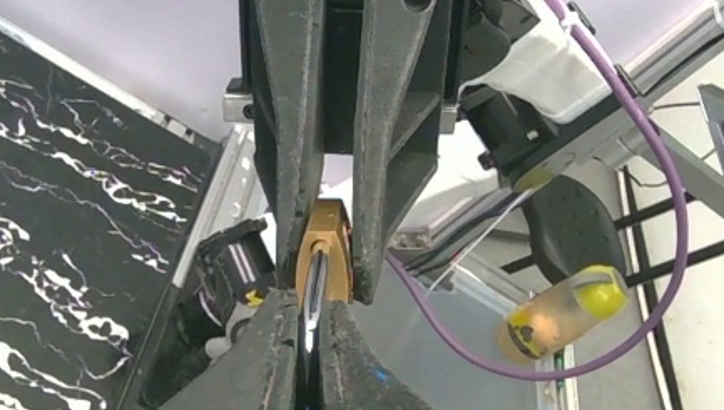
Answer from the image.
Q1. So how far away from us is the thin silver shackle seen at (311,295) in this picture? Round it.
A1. 14 centimeters

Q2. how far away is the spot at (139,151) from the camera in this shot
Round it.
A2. 78 centimeters

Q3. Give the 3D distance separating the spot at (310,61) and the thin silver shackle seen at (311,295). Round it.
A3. 7 centimeters

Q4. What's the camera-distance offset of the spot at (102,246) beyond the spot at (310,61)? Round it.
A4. 49 centimeters

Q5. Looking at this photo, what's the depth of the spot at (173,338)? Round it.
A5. 66 centimeters

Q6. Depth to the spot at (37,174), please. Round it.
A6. 68 centimeters

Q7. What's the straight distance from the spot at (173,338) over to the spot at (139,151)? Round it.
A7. 23 centimeters

